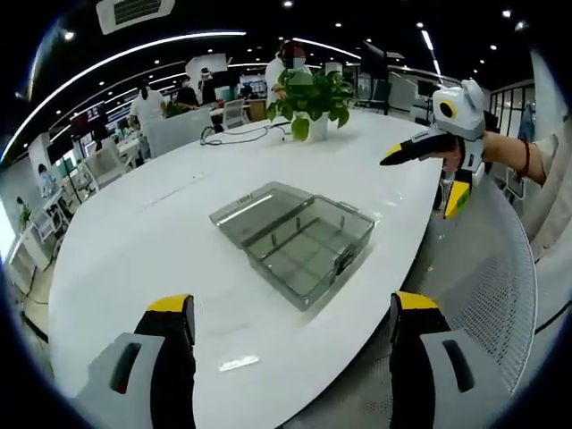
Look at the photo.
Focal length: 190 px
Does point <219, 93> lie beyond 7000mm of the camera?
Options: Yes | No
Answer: No
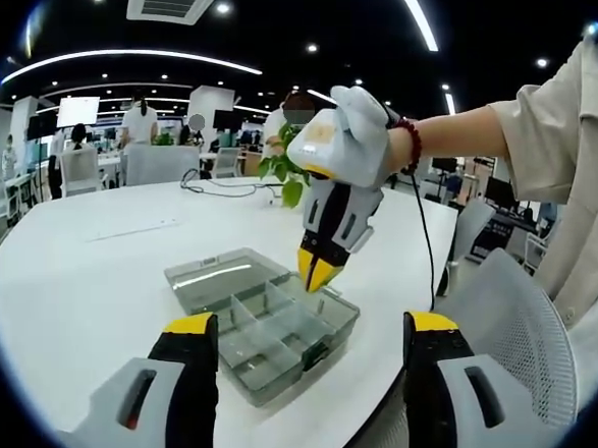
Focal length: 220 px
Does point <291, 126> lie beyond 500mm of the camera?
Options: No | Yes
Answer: Yes
